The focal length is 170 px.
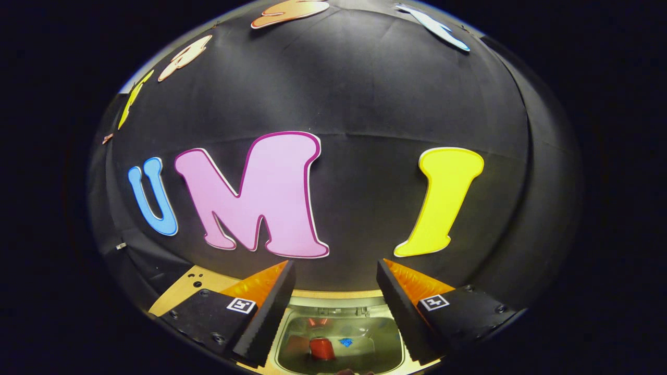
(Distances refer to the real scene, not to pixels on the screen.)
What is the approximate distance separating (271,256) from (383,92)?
443 millimetres

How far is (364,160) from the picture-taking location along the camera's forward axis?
250 mm

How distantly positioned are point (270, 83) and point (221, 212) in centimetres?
30.0

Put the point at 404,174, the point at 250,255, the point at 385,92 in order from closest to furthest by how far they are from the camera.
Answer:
1. the point at 385,92
2. the point at 404,174
3. the point at 250,255

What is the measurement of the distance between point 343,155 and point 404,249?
267mm

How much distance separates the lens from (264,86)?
0.20 meters

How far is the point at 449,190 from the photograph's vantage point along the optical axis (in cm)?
25.8

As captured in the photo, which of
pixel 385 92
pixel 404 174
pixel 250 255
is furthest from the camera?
pixel 250 255

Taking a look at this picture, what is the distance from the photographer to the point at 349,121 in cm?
22.7

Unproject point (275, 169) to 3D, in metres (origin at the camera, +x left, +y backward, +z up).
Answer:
(0.094, -0.257, 0.044)

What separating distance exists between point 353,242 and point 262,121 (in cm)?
30.3

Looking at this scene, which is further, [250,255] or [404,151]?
[250,255]

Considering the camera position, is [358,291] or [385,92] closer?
[385,92]

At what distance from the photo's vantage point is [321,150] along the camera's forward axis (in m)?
0.24

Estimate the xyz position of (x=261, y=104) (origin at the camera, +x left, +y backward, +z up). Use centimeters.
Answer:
(11.7, -21.6, 16.4)

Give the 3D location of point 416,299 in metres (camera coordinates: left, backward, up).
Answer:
(-0.049, -0.071, -0.072)

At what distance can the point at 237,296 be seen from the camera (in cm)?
7.0

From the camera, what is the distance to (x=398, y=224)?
30.2 centimetres

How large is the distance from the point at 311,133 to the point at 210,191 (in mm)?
241

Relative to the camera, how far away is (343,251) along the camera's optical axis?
33.7 cm

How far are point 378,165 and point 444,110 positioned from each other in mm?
172

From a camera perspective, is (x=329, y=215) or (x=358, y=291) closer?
(x=329, y=215)

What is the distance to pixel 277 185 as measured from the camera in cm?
26.9
